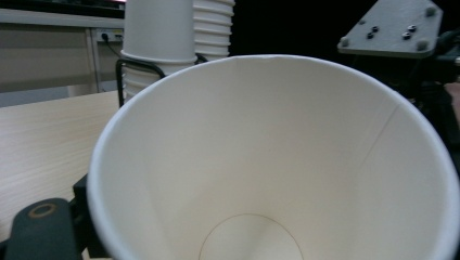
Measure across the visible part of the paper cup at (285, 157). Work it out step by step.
Real size ~ 9.5 cm
Endpoints: (91, 157), (449, 157)
Apparent size = 449 - 91 = 358 px
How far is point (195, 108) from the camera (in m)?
0.112
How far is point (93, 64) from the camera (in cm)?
153.3
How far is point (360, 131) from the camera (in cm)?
9.2
